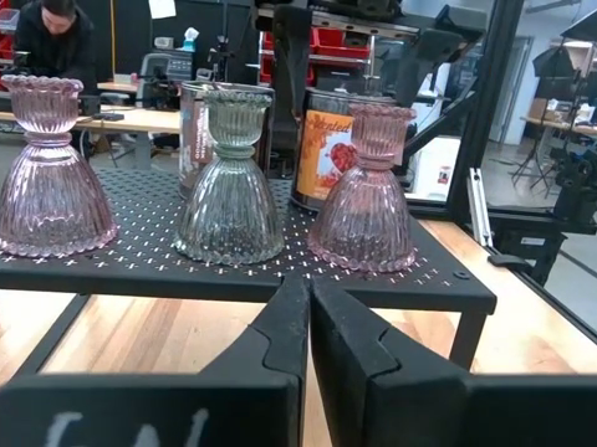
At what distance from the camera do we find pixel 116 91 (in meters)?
2.39

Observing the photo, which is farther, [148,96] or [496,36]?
[148,96]

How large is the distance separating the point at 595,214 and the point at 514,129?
3.39m

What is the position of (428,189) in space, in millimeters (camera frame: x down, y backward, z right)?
(-64, -778, 244)

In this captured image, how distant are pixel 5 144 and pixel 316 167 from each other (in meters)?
5.00

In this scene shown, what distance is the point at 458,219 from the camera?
763mm

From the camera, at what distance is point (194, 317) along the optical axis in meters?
0.40

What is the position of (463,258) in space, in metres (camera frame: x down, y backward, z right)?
(0.053, -0.619, 0.246)

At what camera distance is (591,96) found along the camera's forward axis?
338.8 centimetres

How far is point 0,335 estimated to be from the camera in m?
0.34

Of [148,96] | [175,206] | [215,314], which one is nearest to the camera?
[175,206]

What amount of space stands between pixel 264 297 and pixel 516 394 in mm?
181

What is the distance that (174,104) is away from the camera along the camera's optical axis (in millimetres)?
2466

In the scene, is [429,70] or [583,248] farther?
[583,248]

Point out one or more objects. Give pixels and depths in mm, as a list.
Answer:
- green holder [233, 180]: 231 mm
- pink holder [54, 174]: 212 mm

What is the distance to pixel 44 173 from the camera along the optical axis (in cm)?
21.2

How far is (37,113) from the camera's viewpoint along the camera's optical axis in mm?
203

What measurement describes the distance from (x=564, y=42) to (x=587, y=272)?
76.06 inches
